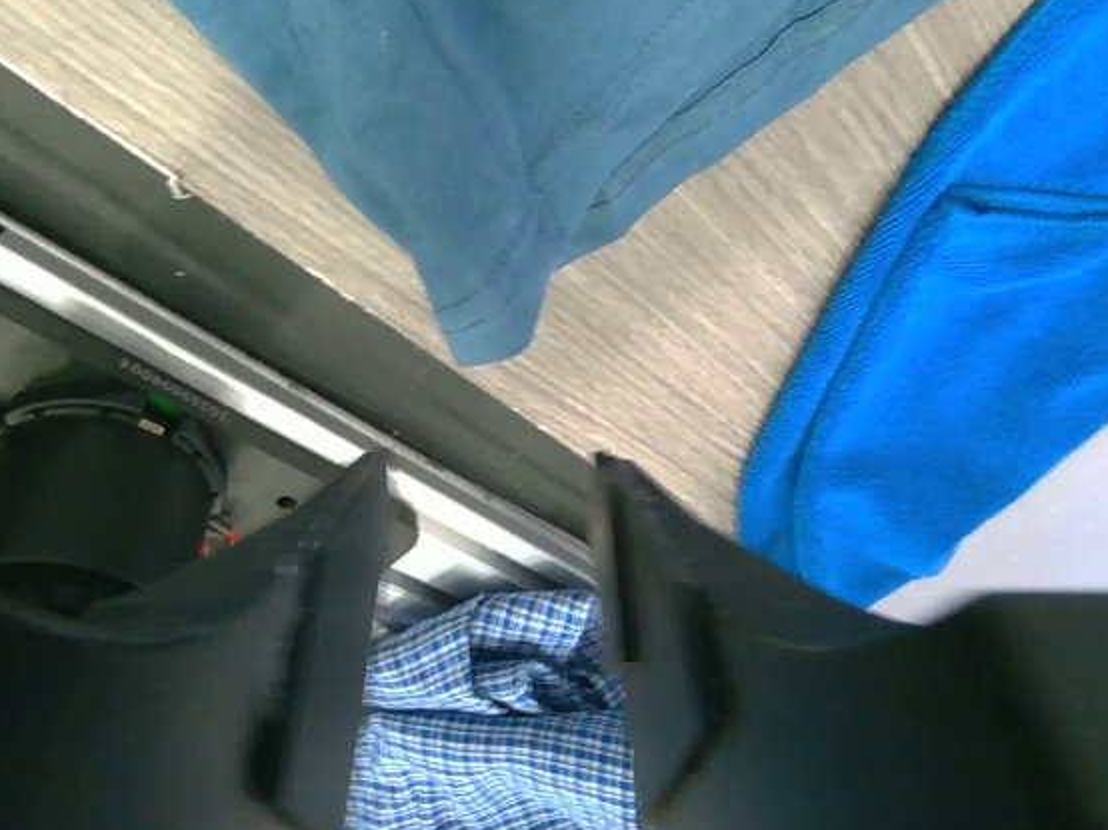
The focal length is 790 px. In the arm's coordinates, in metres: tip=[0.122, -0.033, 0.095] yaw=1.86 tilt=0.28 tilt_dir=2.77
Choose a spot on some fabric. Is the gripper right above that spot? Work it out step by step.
Fabric: at (495, 749)
Where the gripper would land: (462, 327)
Gap right in the image ≈ 0.006 m
Gap up in the image ≈ -0.192 m
Image right, in the arm's axes = (cos(yaw), sin(yaw)) = (cos(1.86), sin(1.86)) = (-0.285, 0.958)
Image up, in the arm's axes = (-sin(yaw), cos(yaw)) = (-0.958, -0.285)
Move = gap right × image right + gap up × image up = 0.006 × (-0.285, 0.958) + (-0.192) × (-0.958, -0.285) = (0.182, 0.060) m
New position = tip + move = (0.122, -0.033) + (0.182, 0.060) = (0.304, 0.027) m
Length of the move = √(0.182² + 0.060²) = 0.192 m
Lined up (within 0.02 m)? 0.192 ≥ 0.02, so no
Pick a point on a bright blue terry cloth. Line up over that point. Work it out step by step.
Bright blue terry cloth: at (975, 349)
Where the gripper would land: (462, 327)
Gap right in the image ≈ 0.165 m
Gap up in the image ≈ -0.039 m
Image right, in the arm's axes = (cos(yaw), sin(yaw)) = (cos(1.86), sin(1.86)) = (-0.285, 0.958)
Image up, in the arm's axes = (-sin(yaw), cos(yaw)) = (-0.958, -0.285)
Move = gap right × image right + gap up × image up = 0.165 × (-0.285, 0.958) + (-0.039) × (-0.958, -0.285) = (-0.010, 0.169) m
New position = tip + move = (0.122, -0.033) + (-0.010, 0.169) = (0.112, 0.136) m
Length of the move = √((-0.010)² + 0.169²) = 0.169 m
Lined up already (within 0.02 m)? 0.169 ≥ 0.02, so no
